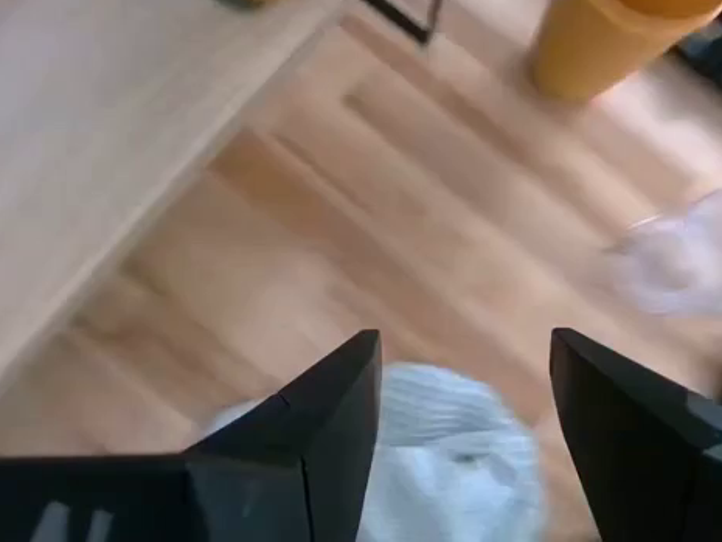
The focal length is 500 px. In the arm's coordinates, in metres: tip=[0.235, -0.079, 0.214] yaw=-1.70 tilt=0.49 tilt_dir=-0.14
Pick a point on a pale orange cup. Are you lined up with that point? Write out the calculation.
Pale orange cup: pixel (612, 22)
Where the gripper would land: (439, 335)
Offset right in the picture ≈ 0.084 m
Offset up in the picture ≈ 0.158 m
Picture right, in the arm's axes = (cos(yaw), sin(yaw)) = (cos(-1.70), sin(-1.70)) = (-0.129, -0.992)
Picture up, in the arm's axes = (-sin(yaw), cos(yaw)) = (0.992, -0.129)
Move = offset right × picture right + offset up × picture up = 0.084 × (-0.129, -0.992) + 0.158 × (0.992, -0.129) = (0.146, -0.104) m
Goal = tip + move = (0.235, -0.079) + (0.146, -0.104) = (0.381, -0.183) m
Length of the move = √(0.146² + (-0.104)²) = 0.179 m
Lined up (within 0.02 m)? 0.179 ≥ 0.02, so no
